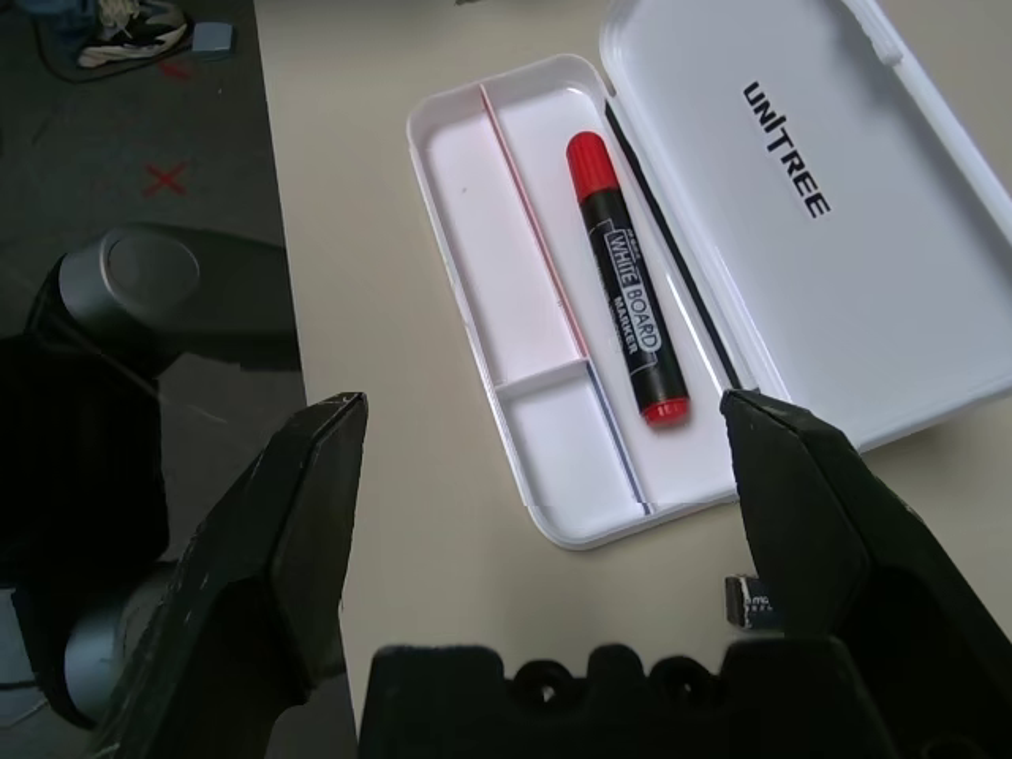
Question: For a two-finger grasp, how wide is the red marker at (655, 372)? [millimeters]
Answer: about 17 mm

Question: How far does the red marker at (655, 372) lie from the point of view of this shot? [millimeters]
Answer: about 220 mm

